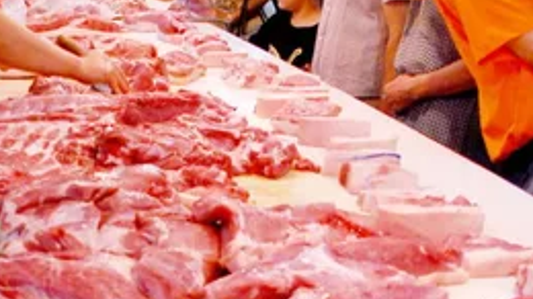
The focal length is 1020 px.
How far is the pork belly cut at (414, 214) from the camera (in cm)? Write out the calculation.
Edges: (360, 206), (484, 225)
True size ~ 30.3 cm
Size in pixels = sqrt((484 - 360)**2 + (225 - 206)**2) = 125 px
Distance from the camera = focal length * true size / size in pixels = 1020 * 30.3 / 125 = 247.2 cm
